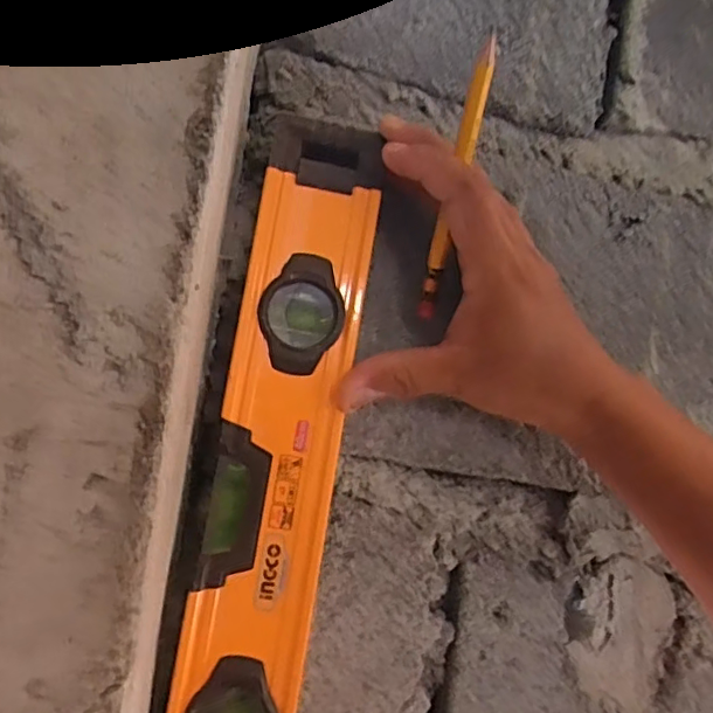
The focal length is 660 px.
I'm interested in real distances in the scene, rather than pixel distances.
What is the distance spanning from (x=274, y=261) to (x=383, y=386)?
0.083 m

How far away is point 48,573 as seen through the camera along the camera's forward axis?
0.189m

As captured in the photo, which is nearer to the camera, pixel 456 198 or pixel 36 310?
pixel 36 310

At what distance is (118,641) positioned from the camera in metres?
0.192

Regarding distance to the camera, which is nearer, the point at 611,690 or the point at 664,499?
the point at 664,499

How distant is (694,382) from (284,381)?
0.819ft

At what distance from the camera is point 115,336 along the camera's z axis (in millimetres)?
196

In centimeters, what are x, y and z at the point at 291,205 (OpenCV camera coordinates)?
(-3.3, -7.7, 33.7)

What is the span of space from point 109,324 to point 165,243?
0.029 m

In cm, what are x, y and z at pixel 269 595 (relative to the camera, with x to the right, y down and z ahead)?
(-4.2, 11.6, 32.0)

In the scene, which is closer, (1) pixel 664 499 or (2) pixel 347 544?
(1) pixel 664 499

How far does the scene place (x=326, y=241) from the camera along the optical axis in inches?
13.29

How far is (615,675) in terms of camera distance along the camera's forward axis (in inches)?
14.80

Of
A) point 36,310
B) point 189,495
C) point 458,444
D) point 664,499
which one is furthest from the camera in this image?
point 458,444

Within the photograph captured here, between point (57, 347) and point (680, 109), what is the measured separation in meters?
0.396

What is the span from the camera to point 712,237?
409 millimetres

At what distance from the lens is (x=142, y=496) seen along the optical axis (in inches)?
7.66

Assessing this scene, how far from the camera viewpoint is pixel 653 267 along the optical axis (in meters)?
0.401

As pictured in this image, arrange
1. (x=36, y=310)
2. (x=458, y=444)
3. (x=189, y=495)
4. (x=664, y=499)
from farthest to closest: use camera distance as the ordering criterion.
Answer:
(x=458, y=444), (x=189, y=495), (x=664, y=499), (x=36, y=310)

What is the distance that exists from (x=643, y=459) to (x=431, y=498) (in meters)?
0.118

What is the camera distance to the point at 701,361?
400 millimetres

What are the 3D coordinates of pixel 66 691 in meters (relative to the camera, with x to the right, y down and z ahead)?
(-0.082, 0.095, 0.188)

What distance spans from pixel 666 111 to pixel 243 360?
1.006 ft
